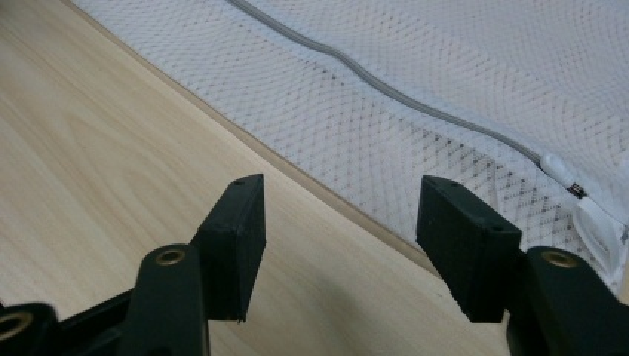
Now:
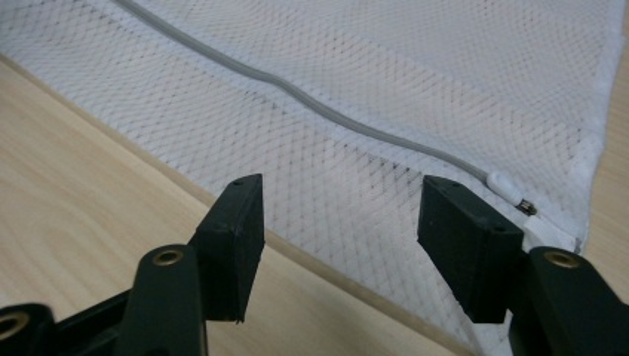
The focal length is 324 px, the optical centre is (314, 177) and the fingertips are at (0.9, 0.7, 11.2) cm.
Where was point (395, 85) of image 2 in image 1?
[448, 67]
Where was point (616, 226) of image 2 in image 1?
out of view
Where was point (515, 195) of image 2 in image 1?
[567, 178]
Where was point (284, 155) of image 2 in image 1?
[344, 122]
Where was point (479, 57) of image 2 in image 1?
[533, 46]
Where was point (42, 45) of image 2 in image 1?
[116, 3]
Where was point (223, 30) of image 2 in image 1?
[282, 1]
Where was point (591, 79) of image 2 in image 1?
out of view
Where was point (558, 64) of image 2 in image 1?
[614, 59]
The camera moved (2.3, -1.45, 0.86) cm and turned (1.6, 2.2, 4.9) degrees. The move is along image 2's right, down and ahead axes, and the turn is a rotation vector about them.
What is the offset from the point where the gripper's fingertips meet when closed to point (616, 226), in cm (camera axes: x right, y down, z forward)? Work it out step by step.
In image 1: out of view, so can't triangulate
Estimated depth ≈ 17.0 cm
Right of the camera ≈ 16.0 cm
Down from the camera ≈ 2.6 cm
Offset = (right, down, depth) - fingertips = (16.0, 2.6, 17.0) - (0.9, 0.7, 11.2) = (15.1, 1.9, 5.8) cm
Between the fingers? no
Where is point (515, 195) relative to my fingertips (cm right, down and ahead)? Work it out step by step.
In image 1: (567, 178)
Lens distortion: small
Corrected for the turn = (567, 178) rotated by (-1.6, -2.2, -4.9) degrees = (547, 166)
Shift in x = 547 - 515 = 32 px
Pixels from centre = 547 - 314 = 233 px
Depth = (focal length * move right - pixels from centre * move ahead) / shift = (324 * 2.3 - 233 * 0.86) / 32 = (745.2 - 200.38) / 32 = 544.82 / 32 = 17.0 cm
Right of the camera ≈ 10.7 cm
Down from the camera ≈ 0.9 cm
Offset = (right, down, depth) - fingertips = (10.7, 0.9, 17.0) - (0.9, 0.7, 11.2) = (9.8, 0.2, 5.8) cm
Between the fingers? no
